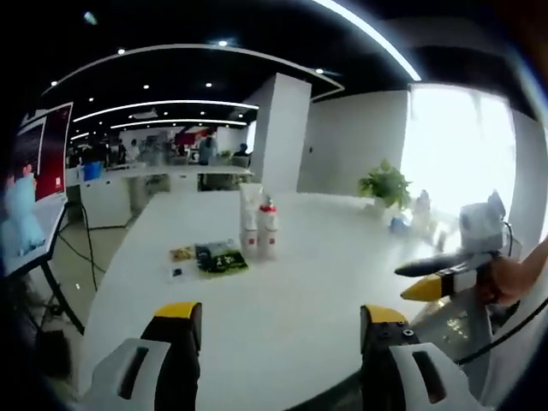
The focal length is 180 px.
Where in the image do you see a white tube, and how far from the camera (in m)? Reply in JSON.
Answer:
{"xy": [250, 219], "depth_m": 0.429}

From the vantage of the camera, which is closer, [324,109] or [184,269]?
[184,269]

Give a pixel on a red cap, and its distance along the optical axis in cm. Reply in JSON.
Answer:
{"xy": [268, 209], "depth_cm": 45.5}

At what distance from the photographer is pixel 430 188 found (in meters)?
1.73

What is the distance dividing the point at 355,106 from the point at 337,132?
618mm

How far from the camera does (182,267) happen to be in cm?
37.3

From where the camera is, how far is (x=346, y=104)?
264.6 centimetres

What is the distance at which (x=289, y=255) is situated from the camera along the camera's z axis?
1.641ft

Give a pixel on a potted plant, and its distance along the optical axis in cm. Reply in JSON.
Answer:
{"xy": [385, 182], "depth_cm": 99.0}

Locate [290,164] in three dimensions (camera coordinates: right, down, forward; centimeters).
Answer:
(14.1, -98.8, 293.4)

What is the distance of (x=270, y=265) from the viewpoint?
441 millimetres

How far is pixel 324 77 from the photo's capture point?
2268 millimetres

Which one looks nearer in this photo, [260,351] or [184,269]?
[260,351]

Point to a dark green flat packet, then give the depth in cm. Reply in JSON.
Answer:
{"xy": [221, 257], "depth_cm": 43.9}

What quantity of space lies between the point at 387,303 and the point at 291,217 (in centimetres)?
55.5

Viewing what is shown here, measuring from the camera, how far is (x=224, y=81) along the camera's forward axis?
9.359ft

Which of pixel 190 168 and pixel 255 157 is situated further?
pixel 255 157

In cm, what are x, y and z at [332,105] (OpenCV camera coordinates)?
(98.6, -231.2, 291.0)

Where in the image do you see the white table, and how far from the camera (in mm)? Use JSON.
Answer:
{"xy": [292, 283], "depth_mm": 386}

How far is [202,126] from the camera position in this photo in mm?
4556

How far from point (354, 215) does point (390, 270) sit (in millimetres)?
578

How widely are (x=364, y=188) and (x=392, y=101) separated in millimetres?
2112
